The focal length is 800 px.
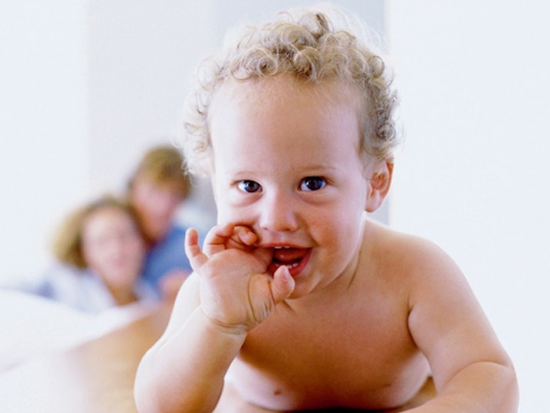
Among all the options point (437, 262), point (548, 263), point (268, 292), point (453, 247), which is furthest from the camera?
point (453, 247)

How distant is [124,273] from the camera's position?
3.04 meters

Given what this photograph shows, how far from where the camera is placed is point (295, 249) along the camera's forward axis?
29.2 inches

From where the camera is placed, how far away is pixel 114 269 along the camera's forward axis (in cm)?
302

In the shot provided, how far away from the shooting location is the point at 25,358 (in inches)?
66.0

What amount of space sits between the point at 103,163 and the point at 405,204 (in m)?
1.71

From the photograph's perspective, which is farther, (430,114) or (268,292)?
(430,114)

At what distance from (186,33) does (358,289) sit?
3.03 meters

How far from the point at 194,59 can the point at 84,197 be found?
0.82 metres

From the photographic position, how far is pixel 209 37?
12.0ft

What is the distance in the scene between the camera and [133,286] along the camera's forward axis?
3.09 metres

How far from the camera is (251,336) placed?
83 cm

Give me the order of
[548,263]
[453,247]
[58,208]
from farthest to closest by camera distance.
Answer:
[58,208], [453,247], [548,263]

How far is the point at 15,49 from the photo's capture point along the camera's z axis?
353cm

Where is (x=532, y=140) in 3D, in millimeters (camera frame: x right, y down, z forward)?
(408, -105, 1290)

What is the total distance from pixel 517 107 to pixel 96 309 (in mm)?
2098

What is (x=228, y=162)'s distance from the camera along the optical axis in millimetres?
716

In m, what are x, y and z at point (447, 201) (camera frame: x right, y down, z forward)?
(0.39, -0.01, 1.82)

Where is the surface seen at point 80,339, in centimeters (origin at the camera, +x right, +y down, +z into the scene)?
(-47, 32, 191)

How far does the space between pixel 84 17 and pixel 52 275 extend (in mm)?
1245

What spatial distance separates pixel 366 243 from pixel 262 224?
7.2 inches

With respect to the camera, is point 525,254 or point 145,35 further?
point 145,35

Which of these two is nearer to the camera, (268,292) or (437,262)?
(268,292)
